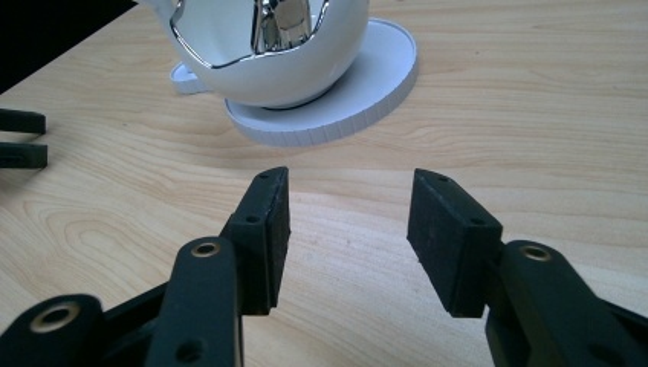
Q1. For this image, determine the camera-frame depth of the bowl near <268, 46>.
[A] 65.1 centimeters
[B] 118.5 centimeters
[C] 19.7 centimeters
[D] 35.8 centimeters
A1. C

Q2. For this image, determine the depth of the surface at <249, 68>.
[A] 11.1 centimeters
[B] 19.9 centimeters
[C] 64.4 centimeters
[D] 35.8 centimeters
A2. B

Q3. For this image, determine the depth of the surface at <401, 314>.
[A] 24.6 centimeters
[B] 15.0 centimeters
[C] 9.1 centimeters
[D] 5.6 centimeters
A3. B

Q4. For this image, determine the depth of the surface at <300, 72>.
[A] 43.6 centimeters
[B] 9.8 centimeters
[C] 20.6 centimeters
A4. C

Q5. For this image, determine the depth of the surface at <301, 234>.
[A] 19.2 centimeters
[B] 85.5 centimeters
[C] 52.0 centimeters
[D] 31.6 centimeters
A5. A

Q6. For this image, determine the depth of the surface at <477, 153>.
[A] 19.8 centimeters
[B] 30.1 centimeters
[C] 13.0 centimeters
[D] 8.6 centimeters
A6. A

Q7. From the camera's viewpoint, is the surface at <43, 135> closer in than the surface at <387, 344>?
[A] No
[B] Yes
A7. A

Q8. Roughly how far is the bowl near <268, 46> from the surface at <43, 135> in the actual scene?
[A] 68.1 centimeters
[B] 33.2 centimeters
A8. B

